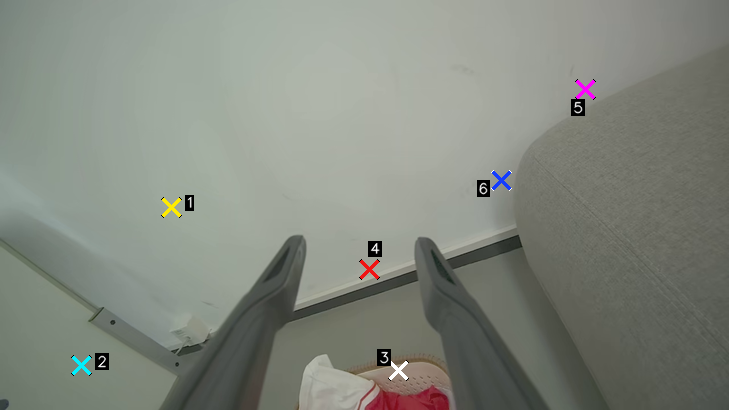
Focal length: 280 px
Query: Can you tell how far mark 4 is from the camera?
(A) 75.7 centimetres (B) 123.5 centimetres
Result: A
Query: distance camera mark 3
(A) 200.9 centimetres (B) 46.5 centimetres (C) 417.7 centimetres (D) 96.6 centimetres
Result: B
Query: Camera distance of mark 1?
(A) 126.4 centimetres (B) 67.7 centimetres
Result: B
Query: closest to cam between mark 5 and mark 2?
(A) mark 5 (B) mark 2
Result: A
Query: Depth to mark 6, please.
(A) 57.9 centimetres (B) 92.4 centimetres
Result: A
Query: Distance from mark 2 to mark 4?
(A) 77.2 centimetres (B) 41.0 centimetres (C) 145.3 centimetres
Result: A
